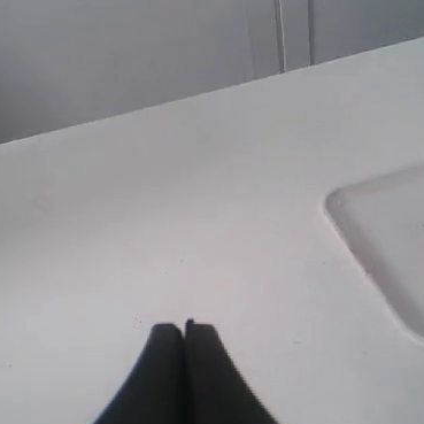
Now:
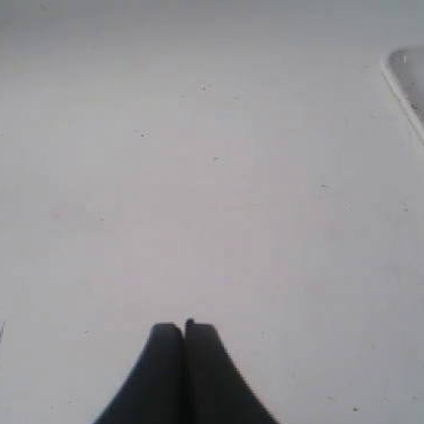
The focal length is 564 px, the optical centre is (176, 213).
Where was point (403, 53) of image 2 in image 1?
[337, 193]
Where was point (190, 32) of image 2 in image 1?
[159, 204]
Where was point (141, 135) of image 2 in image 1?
[139, 321]
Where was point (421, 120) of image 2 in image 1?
[360, 263]
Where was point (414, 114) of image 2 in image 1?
[354, 258]
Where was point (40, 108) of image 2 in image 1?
[52, 312]
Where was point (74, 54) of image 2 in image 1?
[68, 248]
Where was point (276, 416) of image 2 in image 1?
out of view
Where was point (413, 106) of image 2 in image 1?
[352, 250]
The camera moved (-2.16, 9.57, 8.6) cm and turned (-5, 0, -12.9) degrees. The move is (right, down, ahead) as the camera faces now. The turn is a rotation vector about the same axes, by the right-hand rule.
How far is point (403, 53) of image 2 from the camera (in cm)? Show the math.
Match in image 1: (337, 193)
Lens distortion: small
Corrected for the turn = (337, 193) rotated by (5, 0, 12.9) degrees = (344, 181)
Disparity in y = 181 - 53 = 128 px
Pixels from centre = 181 - 213 = -32 px
Depth = (focal length · move down - pixels from centre · move ahead) / disparity = (564 · 9.57 - (-32) · 8.6) / 128 = (5397.48 - (-275.2)) / 128 = 5672.68 / 128 = 44.3 cm
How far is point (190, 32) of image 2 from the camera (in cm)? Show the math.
Match in image 1: (159, 204)
Lens distortion: small
Corrected for the turn = (159, 204) rotated by (5, 0, 12.9) degrees = (167, 151)
Disparity in y = 151 - 32 = 119 px
Pixels from centre = 151 - 213 = -62 px
Depth = (focal length · move down - pixels from centre · move ahead) / disparity = (564 · 9.57 - (-62) · 8.6) / 119 = (5397.48 - (-533.2)) / 119 = 5930.68 / 119 = 49.8 cm
